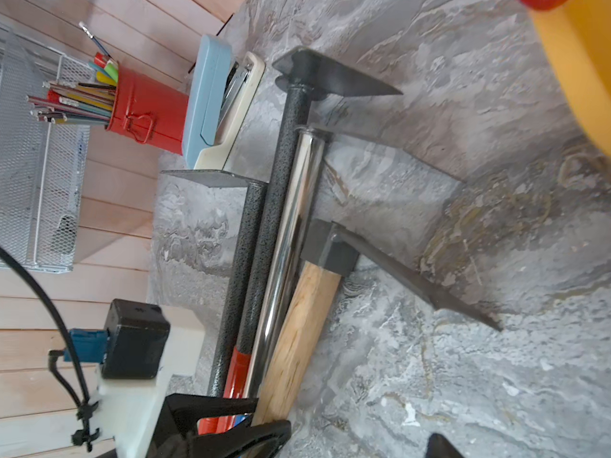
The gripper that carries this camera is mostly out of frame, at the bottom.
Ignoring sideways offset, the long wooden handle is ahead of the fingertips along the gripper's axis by 0.13 m.
